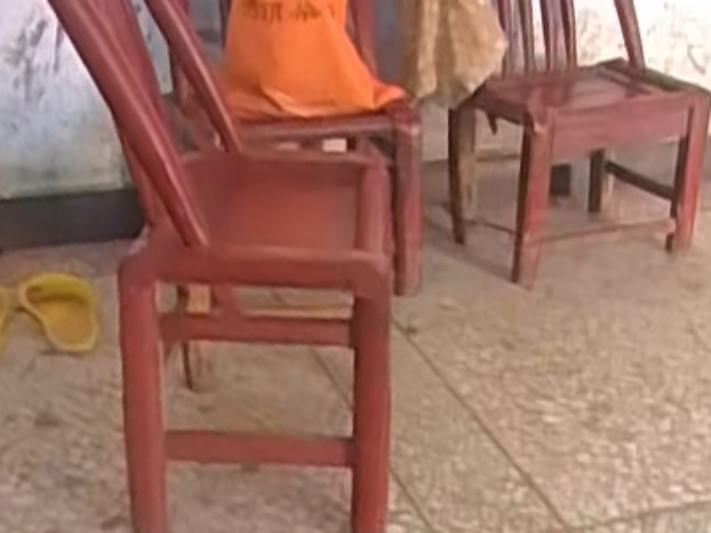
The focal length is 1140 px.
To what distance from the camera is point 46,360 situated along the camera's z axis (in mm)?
1587

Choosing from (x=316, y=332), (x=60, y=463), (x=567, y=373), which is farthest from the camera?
(x=567, y=373)

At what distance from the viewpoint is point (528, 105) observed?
72.26 inches

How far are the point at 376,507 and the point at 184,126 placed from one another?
657mm

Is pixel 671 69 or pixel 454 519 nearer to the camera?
pixel 454 519

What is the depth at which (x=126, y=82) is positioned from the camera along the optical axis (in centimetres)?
112.9

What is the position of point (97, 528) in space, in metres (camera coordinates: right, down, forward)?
(-0.279, 0.284, 1.255)

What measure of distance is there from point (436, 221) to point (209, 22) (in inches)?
21.56

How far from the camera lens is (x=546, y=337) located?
1710 millimetres

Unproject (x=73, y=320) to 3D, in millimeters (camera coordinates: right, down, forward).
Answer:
(-413, 79, 1686)

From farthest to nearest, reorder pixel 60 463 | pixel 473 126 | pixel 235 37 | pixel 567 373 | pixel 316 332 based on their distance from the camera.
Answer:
pixel 473 126, pixel 235 37, pixel 567 373, pixel 60 463, pixel 316 332

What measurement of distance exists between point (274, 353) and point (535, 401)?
1.199 ft

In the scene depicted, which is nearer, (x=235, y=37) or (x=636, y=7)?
(x=235, y=37)

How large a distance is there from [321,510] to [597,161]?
1.018 meters

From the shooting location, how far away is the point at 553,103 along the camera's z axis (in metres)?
1.834

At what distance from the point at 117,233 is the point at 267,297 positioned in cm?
84.6

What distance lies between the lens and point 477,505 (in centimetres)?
130.8

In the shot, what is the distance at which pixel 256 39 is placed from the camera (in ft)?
5.705

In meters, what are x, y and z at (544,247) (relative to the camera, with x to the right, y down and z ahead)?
(0.321, -0.032, 1.941)

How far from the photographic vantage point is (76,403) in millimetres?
1505

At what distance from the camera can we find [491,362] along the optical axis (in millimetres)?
1641

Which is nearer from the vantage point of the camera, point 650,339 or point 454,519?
point 454,519

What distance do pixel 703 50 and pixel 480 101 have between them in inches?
23.33
